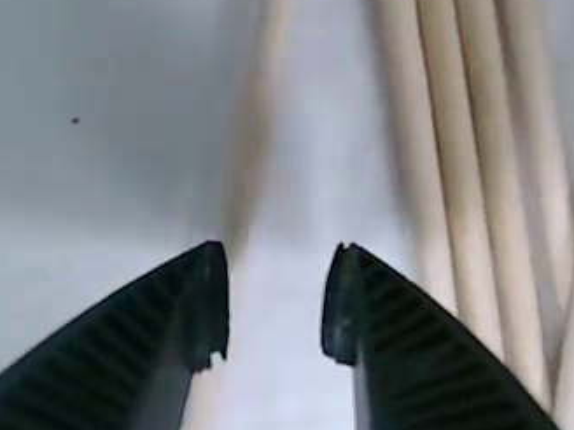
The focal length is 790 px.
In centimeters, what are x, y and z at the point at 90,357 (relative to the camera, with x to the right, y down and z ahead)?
(-2.5, 1.8, 10.1)

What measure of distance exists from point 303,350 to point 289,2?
0.060 m

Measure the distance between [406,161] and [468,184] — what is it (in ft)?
0.036

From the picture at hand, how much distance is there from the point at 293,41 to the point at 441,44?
0.077 ft

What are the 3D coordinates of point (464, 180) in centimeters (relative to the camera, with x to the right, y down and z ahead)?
(2.9, -0.6, 13.2)

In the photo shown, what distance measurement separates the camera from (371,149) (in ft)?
0.428

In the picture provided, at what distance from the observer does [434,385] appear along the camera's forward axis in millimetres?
97

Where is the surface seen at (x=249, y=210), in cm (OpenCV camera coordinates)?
(-0.6, -0.1, 13.2)

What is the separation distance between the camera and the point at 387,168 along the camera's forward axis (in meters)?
0.132

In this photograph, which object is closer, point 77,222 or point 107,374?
point 107,374

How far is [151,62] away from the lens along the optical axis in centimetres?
12.2

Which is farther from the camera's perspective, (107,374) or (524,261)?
(524,261)

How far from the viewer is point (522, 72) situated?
5.01 inches

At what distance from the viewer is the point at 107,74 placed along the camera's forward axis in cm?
12.2

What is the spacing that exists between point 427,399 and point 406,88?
52 mm

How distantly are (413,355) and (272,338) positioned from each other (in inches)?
1.66

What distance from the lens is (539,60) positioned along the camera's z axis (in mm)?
127

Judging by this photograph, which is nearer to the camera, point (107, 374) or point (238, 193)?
point (107, 374)

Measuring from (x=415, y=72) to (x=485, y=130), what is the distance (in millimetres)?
16

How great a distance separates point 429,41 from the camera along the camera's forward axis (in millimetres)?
124

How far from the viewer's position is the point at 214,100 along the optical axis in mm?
125
